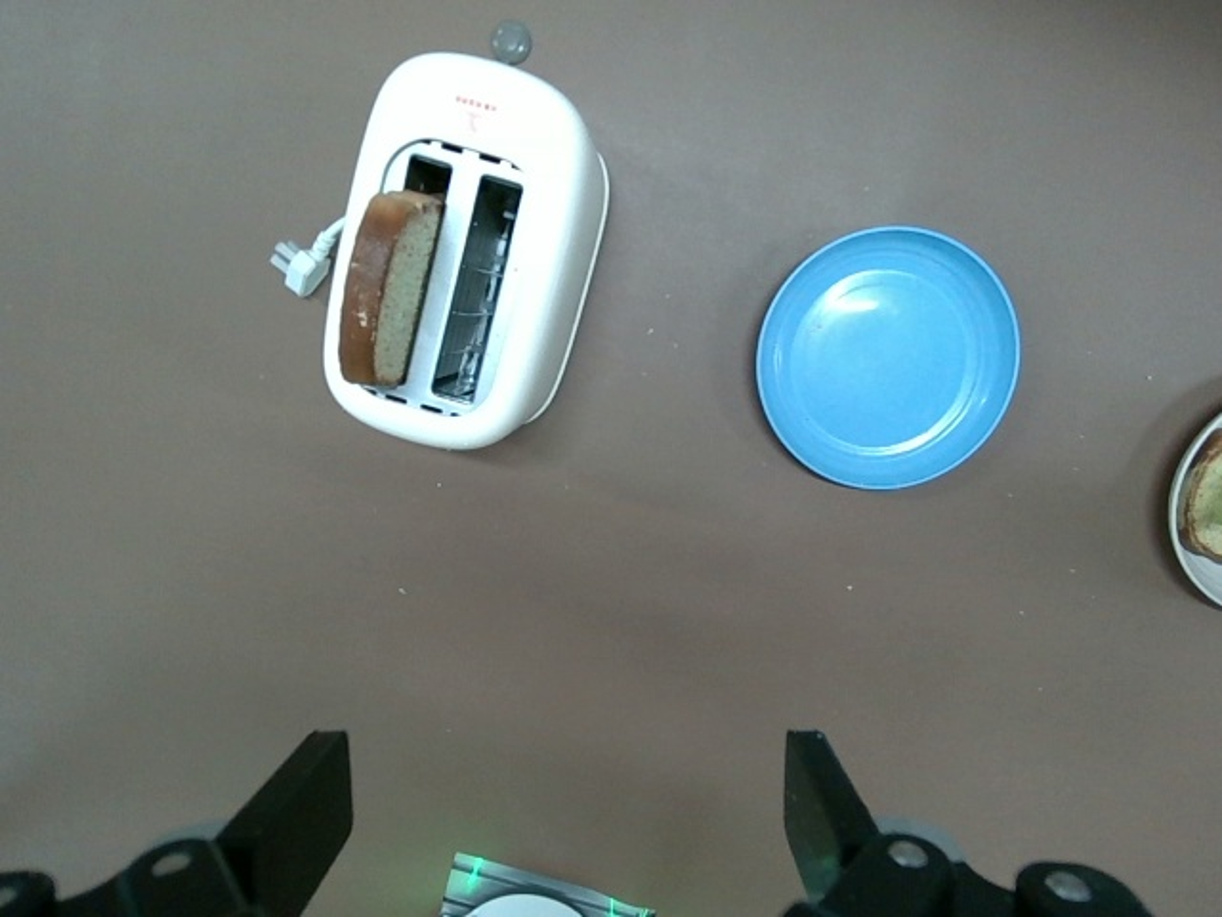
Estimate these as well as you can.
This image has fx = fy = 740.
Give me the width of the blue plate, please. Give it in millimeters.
198
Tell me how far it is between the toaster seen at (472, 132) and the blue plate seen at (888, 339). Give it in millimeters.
343
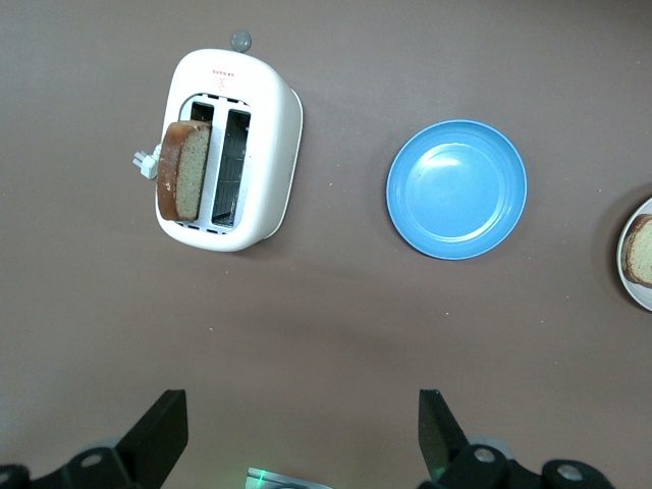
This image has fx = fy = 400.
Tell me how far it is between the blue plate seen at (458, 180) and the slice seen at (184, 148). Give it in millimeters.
380
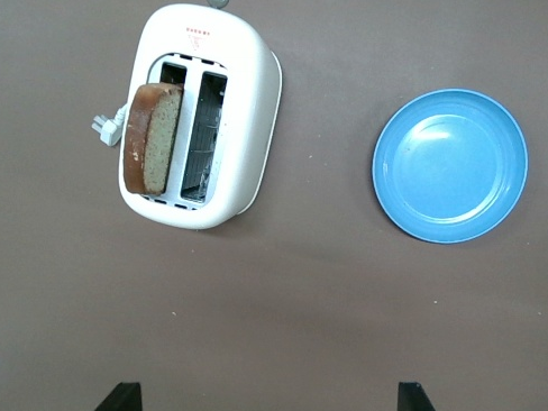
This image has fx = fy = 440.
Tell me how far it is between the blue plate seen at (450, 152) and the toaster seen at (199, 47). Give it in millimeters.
341
